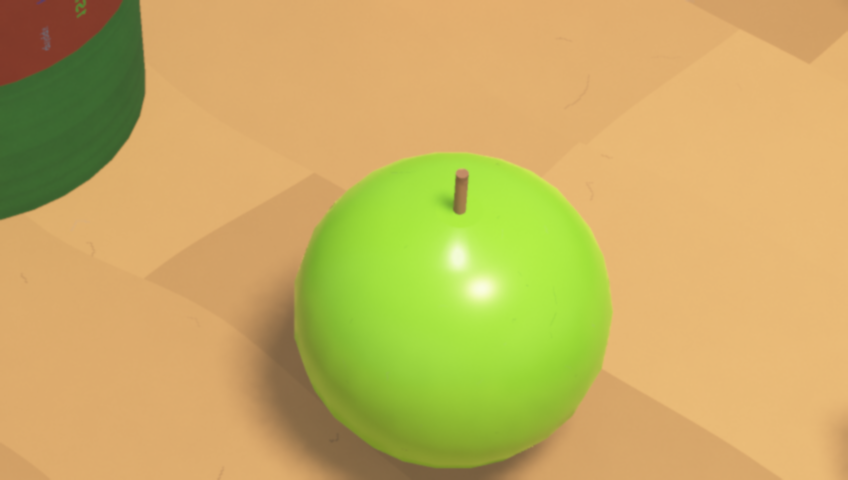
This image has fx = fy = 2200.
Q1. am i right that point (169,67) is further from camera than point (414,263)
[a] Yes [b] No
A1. a

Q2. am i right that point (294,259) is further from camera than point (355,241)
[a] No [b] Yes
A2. b

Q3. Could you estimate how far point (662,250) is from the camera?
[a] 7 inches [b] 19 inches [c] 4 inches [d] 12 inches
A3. b

